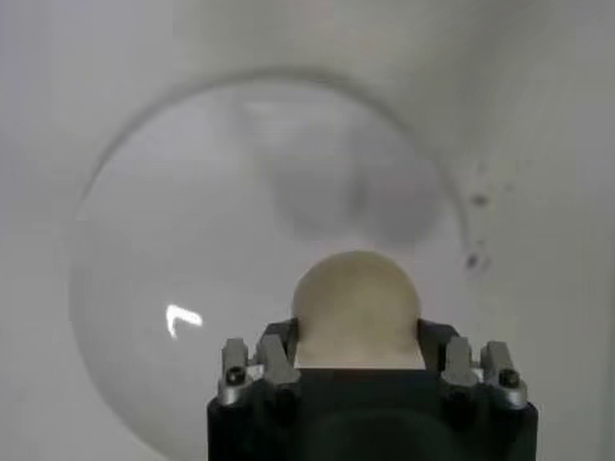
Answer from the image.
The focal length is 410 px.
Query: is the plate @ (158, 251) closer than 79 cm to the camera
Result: yes
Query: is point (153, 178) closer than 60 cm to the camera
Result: yes
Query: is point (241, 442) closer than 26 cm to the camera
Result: yes
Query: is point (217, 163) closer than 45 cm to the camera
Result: yes
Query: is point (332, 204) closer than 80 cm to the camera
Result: yes
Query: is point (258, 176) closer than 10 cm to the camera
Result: no
